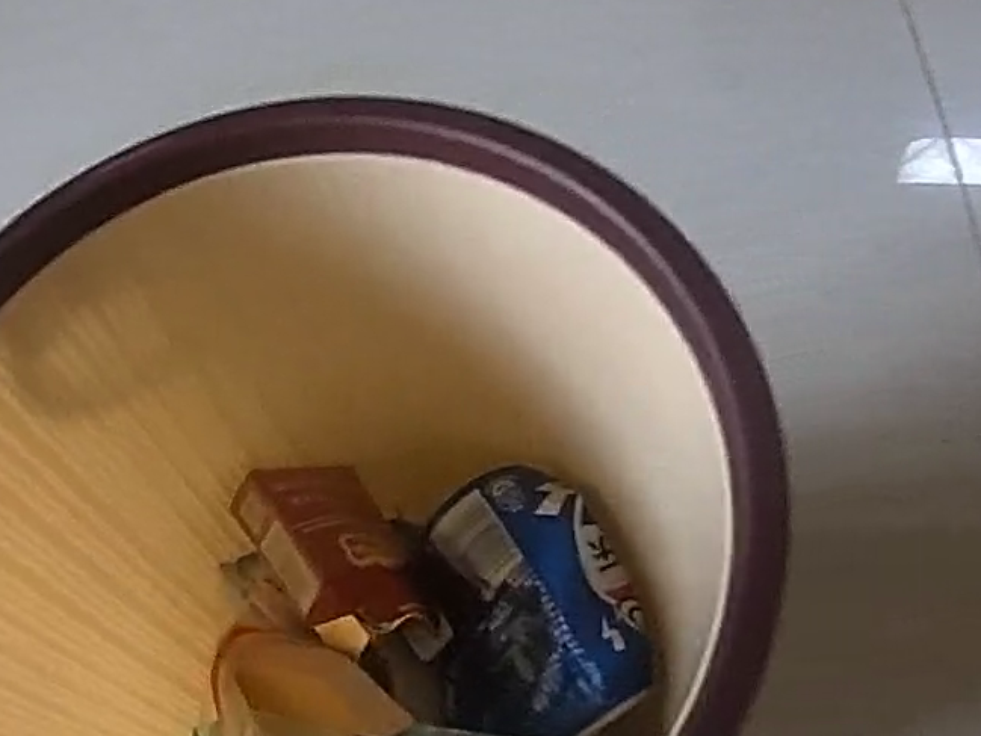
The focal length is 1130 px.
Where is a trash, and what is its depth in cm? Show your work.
Pixel: (550, 656)
Endpoints: (464, 611), (635, 595)
Size in the image = sqrt((635 - 464)^2 + (611 - 595)^2) = 172 px
Real size: about 6.2 cm
Distance = focal length * real size / size in the image = 1130 * 6.2 / 172 = 40.7 cm
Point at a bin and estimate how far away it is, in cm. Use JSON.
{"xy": [417, 295], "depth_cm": 35.6}
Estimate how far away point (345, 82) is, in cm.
65.0
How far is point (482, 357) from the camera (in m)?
0.375
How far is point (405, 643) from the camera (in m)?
0.413
